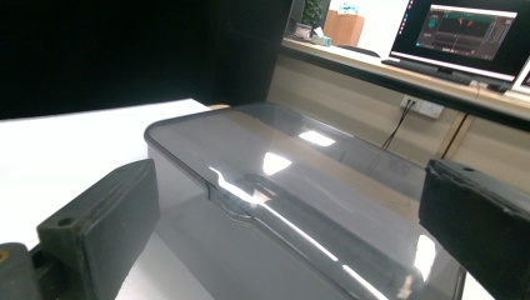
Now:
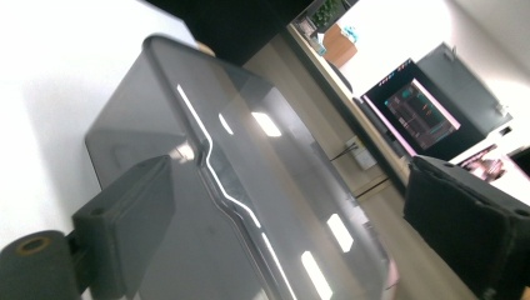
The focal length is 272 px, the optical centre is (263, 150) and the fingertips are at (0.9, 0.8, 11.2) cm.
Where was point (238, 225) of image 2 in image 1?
[256, 226]
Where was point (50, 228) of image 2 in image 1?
out of view
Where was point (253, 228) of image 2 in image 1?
[275, 223]
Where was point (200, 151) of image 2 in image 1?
[208, 187]
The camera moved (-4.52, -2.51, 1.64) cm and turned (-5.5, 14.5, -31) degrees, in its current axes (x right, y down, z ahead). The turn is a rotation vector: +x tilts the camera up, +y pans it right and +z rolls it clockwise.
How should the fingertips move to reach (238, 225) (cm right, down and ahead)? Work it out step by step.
Same point in image 1: (256, 226)
Lens distortion: small
With the camera's turn undone = (256, 226) rotated by (5.5, -14.5, 31) degrees = (156, 169)
Parallax in x = 156 - 238 = -82 px
Pixels from centre = 156 - 263 = -107 px
Depth = (focal length × move right - pixels from centre × move ahead) / parallax = (272 × (-4.52) - (-107) × 1.64) / (-82) = (-1229.44 - (-175.48)) / (-82) = -1053.96 / (-82) = 12.9 cm
Right of the camera = (x - centre x) × depth / focal length = (238 - 263) × 12.9 / 272 = -1.2 cm
Down from the camera = (y - centre y) × depth / focal length = (225 - 150) × 12.9 / 272 = 3.6 cm
Offset = (right, down, depth) - fingertips = (-1.2, 3.6, 12.9) - (0.9, 0.8, 11.2) = (-2.1, 2.8, 1.7) cm
Is that point where the fingertips would close? no
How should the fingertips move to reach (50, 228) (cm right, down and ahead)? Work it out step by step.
Same point in image 1: out of view, so can't triangulate
Depth by eye ≈ 15.9 cm
Right of the camera ≈ -12.6 cm
Down from the camera ≈ 4.6 cm
Offset = (right, down, depth) - fingertips = (-12.6, 4.6, 15.9) - (0.9, 0.8, 11.2) = (-13.5, 3.8, 4.7) cm
Is that point where the fingertips would close? no
